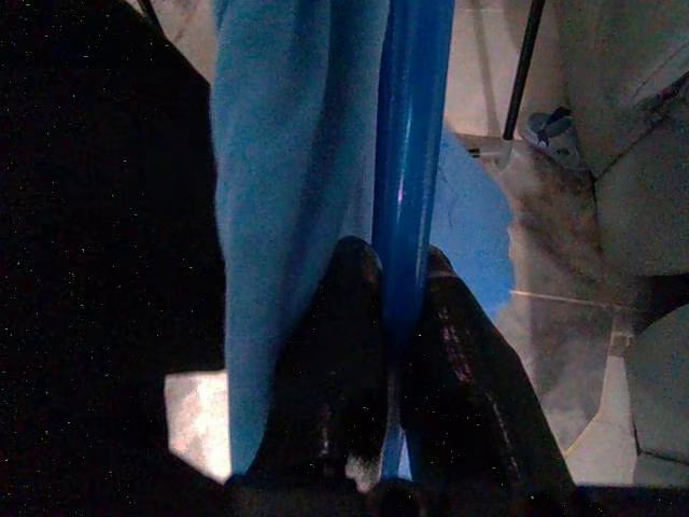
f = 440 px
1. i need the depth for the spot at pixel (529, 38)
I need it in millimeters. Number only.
594
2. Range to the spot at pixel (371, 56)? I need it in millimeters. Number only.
84
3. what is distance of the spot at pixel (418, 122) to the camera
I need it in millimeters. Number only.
68
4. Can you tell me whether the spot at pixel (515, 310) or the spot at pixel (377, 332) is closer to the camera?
spot at pixel (377, 332)
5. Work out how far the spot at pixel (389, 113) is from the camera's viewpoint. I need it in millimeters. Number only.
70
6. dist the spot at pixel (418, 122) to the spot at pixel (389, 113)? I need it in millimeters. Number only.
5
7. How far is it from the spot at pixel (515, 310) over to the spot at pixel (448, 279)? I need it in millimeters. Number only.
741
